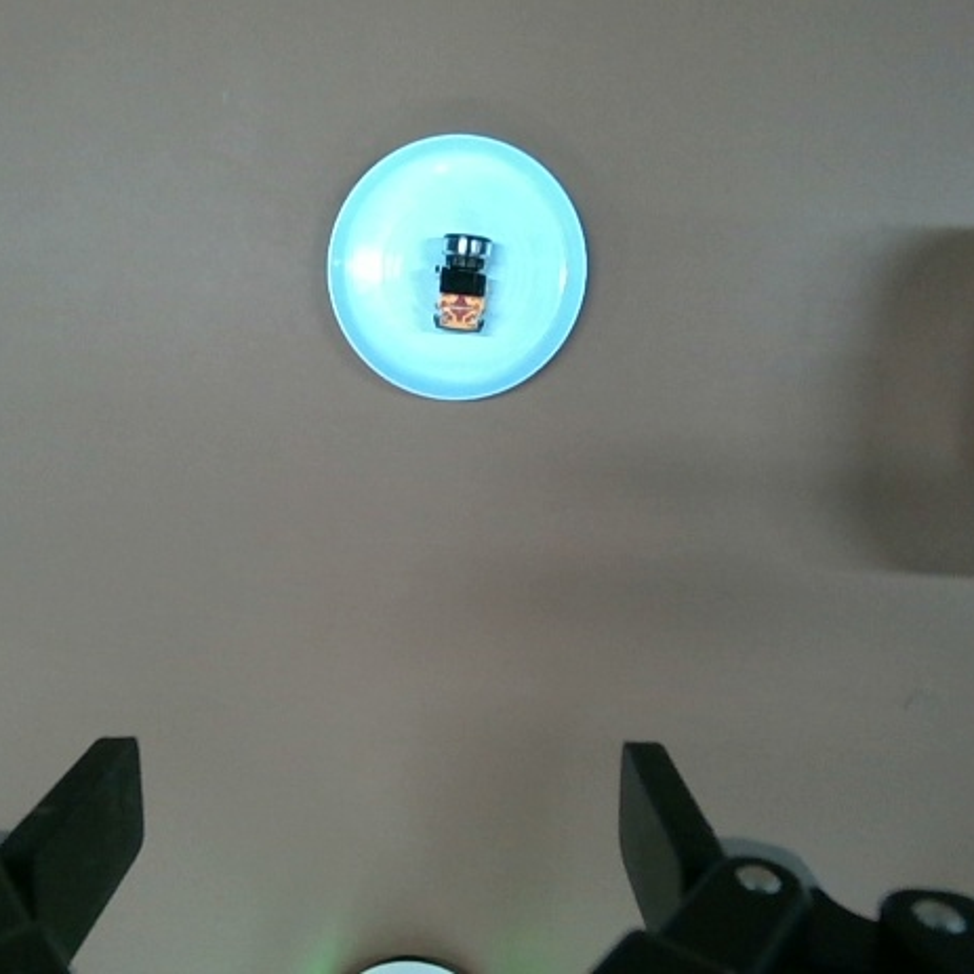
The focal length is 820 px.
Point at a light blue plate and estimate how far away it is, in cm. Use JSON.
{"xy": [436, 186], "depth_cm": 58.1}
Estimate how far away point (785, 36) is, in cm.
56.4
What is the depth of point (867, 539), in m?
0.621
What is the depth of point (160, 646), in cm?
65.5
